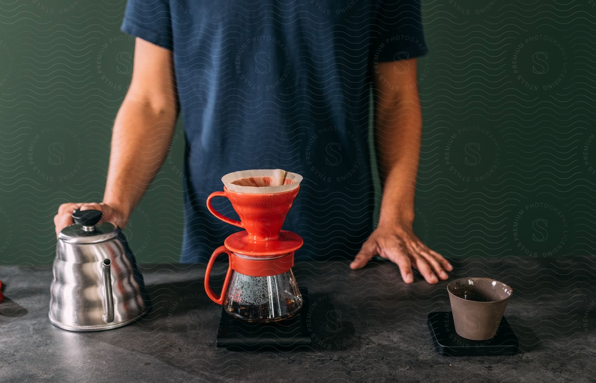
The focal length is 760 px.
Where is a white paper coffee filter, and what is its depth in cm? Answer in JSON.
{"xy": [262, 181], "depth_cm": 109.4}
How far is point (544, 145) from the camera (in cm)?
133.5
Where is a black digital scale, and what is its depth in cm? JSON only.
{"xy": [265, 332], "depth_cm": 102.0}
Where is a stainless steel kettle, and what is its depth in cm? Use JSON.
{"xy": [95, 277], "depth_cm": 106.2}
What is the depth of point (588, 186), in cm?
135.8
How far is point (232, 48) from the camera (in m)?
1.294
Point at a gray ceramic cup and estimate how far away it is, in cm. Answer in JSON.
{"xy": [478, 306], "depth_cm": 99.9}
